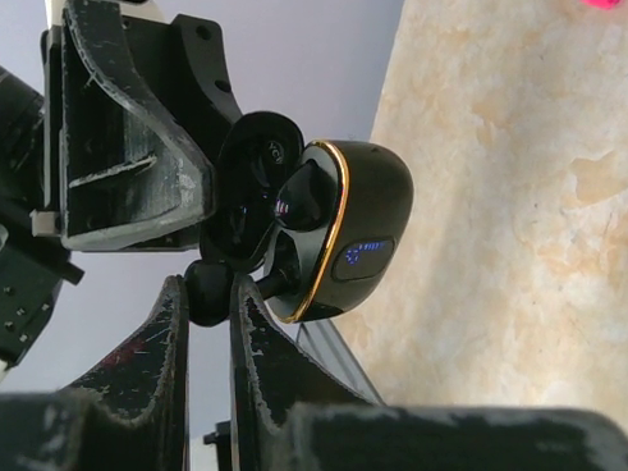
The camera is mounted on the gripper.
Please estimate how far the small dark rounded earbud at (206, 279) lies from the point at (330, 0). [metres] Tell me briefly.
Answer: Around 0.565 m.
Can you tell how far the small dark rounded earbud at (206, 279) is from the camera in metres? Tell me briefly.
Answer: About 0.137 m.
Let me know the depth of the point at (127, 88). [metres] Tell me briefly.
Answer: 0.183 m, roughly.
